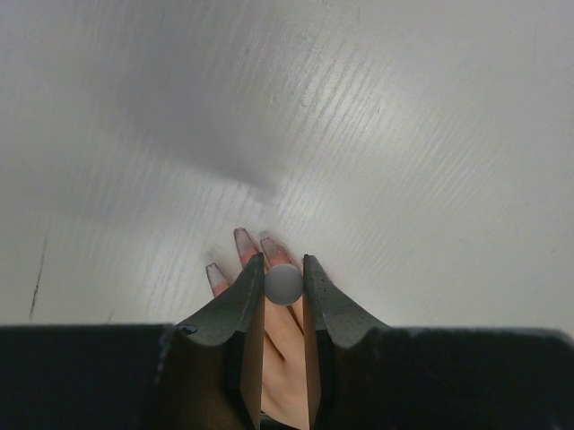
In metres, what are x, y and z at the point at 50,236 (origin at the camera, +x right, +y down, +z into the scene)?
(-0.121, 0.008, 0.176)

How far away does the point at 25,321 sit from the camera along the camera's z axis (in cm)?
20.3

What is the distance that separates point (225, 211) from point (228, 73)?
0.07 metres

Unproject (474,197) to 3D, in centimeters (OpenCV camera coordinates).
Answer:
(10.4, -1.3, 19.6)

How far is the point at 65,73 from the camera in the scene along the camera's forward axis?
0.14 metres

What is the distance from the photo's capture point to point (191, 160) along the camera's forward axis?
0.541 ft

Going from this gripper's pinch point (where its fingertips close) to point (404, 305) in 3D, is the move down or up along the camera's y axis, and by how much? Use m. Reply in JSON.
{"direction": "down", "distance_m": 0.040}

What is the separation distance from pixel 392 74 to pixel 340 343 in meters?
0.14

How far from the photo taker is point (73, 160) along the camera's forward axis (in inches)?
6.22

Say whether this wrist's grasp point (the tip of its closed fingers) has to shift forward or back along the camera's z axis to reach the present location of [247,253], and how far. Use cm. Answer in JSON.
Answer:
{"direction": "forward", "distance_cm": 4.0}

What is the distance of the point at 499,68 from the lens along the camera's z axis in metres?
0.16

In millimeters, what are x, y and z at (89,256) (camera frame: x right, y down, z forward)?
(-106, 19, 185)

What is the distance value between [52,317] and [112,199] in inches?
3.62

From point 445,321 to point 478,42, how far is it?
0.18 meters

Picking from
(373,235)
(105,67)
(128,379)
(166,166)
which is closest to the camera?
(128,379)

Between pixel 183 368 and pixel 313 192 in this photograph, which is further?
pixel 313 192

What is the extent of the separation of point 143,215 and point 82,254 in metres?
0.04

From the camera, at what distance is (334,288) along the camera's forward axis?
10.4 cm

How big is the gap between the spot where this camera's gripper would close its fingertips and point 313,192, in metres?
0.05

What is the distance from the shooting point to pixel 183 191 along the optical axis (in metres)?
0.17

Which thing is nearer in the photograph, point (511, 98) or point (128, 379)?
point (128, 379)

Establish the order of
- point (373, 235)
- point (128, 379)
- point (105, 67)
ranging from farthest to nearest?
point (373, 235), point (105, 67), point (128, 379)

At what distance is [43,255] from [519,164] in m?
0.26

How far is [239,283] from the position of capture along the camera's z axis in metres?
0.11

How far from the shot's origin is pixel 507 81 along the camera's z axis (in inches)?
6.43

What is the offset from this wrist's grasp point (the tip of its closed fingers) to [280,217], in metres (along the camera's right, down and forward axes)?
(-0.003, -0.019, 0.038)

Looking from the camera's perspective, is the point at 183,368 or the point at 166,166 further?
the point at 166,166
